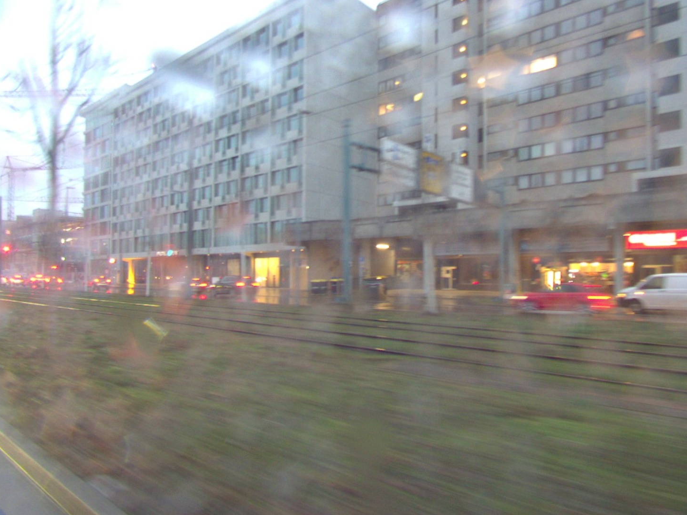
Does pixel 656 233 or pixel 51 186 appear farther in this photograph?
pixel 656 233

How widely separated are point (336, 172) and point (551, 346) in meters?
46.4

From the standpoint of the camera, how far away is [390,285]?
47117 millimetres

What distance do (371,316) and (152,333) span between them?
7664mm

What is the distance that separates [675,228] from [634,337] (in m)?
28.5

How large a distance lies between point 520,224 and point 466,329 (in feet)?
78.7

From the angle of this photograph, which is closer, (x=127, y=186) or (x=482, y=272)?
(x=482, y=272)

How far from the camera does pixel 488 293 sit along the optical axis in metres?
39.9

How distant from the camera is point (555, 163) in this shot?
44.4m

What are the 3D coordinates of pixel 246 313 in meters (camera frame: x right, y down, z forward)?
(-3.53, 1.98, 17.26)

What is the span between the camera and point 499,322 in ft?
46.8

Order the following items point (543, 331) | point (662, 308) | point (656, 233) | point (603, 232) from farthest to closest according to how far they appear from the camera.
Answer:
1. point (603, 232)
2. point (656, 233)
3. point (662, 308)
4. point (543, 331)

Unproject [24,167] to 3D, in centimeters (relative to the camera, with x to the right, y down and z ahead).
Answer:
(-528, -146, 788)

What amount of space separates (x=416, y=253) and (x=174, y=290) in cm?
2349

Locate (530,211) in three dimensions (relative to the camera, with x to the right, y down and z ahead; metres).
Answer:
(13.05, -3.11, 32.90)

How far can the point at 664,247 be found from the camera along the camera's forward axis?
28.8 m

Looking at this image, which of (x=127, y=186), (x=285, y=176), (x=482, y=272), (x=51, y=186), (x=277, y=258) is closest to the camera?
(x=51, y=186)

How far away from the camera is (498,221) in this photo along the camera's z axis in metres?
34.4

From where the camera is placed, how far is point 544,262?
130ft

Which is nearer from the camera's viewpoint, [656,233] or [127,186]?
[656,233]

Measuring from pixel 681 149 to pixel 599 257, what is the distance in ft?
32.6

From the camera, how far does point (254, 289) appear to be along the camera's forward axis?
34.7 metres

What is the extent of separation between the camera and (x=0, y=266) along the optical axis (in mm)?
52906
